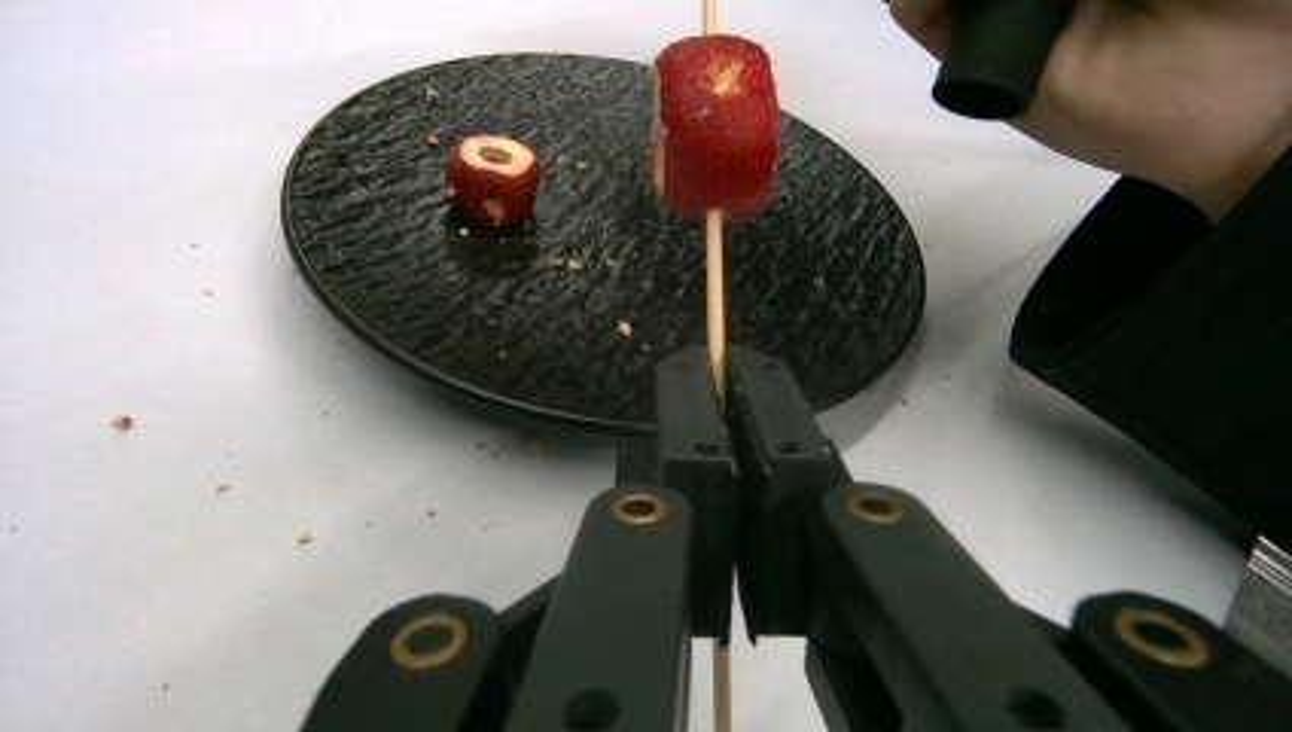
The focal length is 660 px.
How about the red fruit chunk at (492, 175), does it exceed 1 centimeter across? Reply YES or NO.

YES

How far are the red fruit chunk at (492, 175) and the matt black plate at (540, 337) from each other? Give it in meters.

0.059 meters

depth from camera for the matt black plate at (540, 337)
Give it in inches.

7.1 inches

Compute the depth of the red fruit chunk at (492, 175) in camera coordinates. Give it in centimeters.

20.5 centimeters

